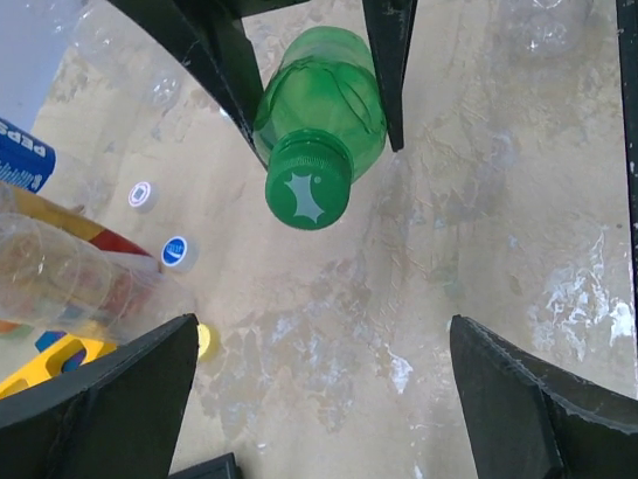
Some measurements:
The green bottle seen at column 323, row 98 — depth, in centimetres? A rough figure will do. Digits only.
18
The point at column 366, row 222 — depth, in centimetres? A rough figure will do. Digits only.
36
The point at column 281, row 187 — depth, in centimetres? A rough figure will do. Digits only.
16
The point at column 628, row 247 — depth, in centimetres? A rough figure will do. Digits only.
27
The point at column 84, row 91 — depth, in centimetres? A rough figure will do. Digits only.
63
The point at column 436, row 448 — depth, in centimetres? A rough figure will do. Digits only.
28
